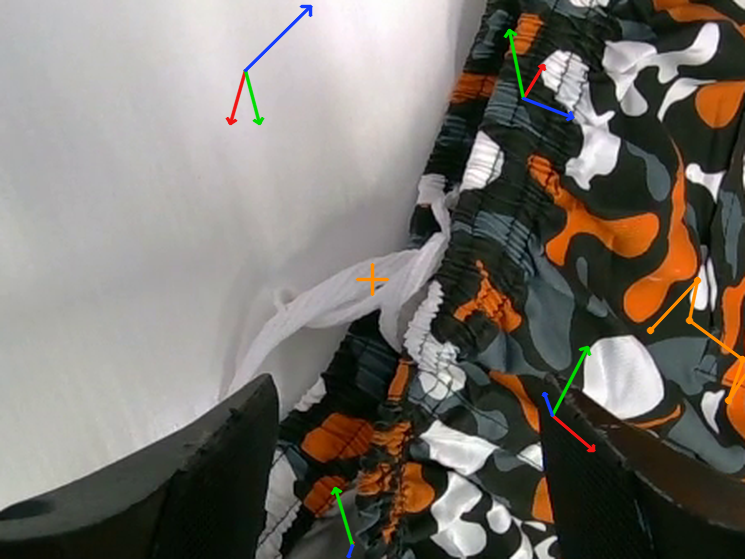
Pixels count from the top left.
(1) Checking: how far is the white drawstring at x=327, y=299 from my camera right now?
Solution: 17.1 cm
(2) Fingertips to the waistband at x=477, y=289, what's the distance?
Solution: 3.6 cm
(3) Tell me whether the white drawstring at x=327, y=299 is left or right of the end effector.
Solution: Left
